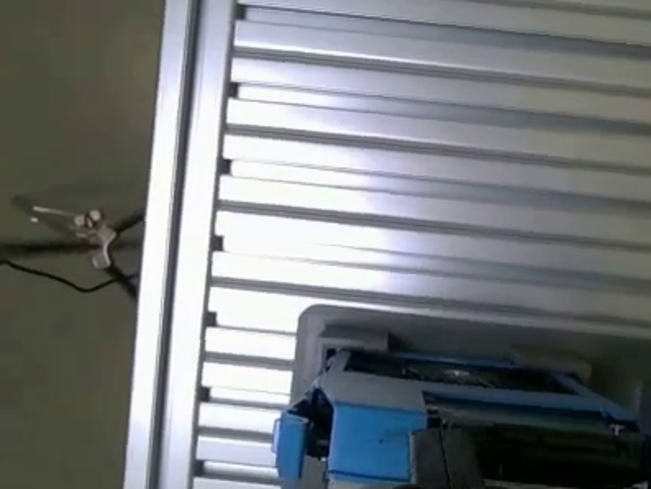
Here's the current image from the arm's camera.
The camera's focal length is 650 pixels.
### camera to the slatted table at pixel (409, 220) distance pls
Approximately 33.5 cm.

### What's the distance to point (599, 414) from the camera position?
The depth is 20.3 cm.

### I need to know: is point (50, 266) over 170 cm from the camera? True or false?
false

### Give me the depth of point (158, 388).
Point (158, 388) sits about 35.1 cm away.

